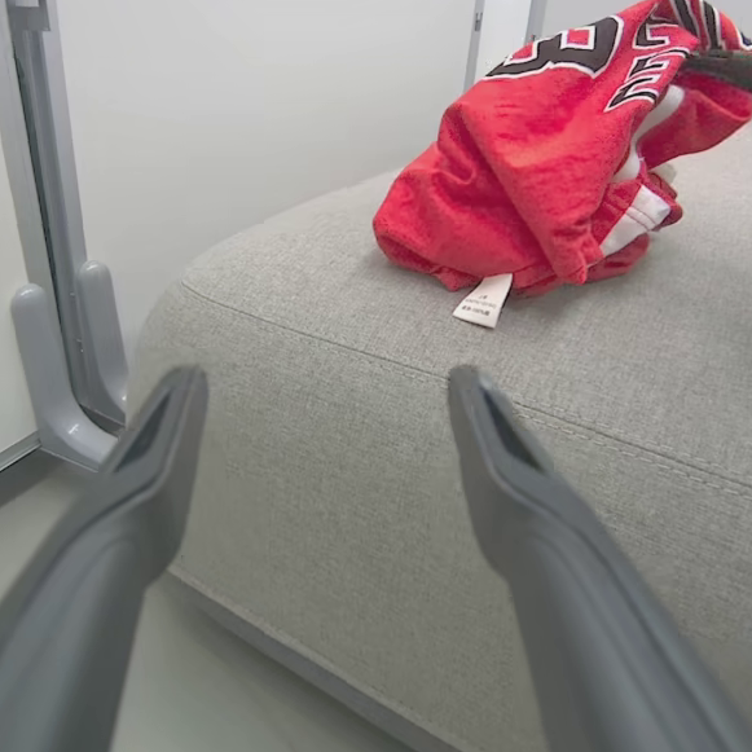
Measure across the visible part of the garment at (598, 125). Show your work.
True span ≈ 20.4 cm
Endpoints: (445, 284), (713, 8)
Apparent span = √((713 − 445)² + (284 − 8)²) = 385 px
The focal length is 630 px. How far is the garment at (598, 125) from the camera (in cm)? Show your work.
Depth = focal length × true span ÷ apparent span = 630 × 20.4 ÷ 385 = 33.4 cm
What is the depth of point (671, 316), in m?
0.329
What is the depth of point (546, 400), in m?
0.299
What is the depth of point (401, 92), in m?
1.171
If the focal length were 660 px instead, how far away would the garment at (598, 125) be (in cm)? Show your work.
Depth = focal length × true span ÷ apparent span = 660 × 20.4 ÷ 385 = 35.0 cm
